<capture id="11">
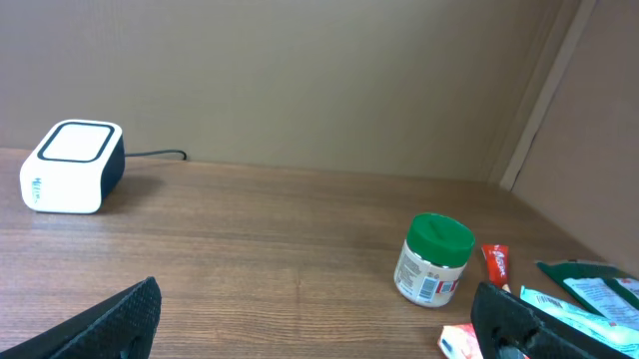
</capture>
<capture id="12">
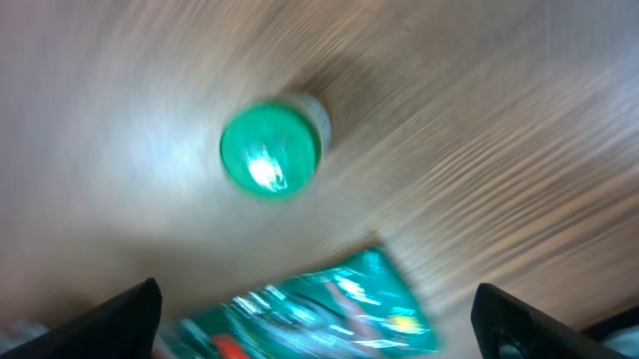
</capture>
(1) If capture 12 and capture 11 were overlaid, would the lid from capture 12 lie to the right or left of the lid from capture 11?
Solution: left
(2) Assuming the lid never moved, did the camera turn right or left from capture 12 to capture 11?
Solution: left
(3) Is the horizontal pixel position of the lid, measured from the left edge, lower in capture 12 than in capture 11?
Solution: yes
